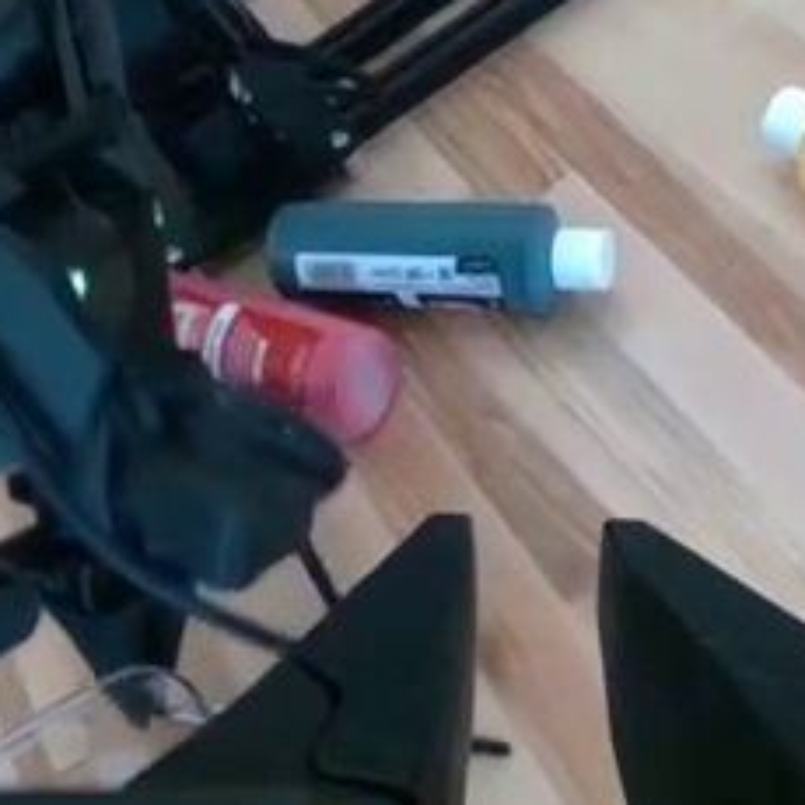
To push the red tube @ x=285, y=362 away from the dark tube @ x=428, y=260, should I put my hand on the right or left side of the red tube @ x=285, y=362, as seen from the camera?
Right
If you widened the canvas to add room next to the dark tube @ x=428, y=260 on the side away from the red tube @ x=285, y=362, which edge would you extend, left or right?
Right
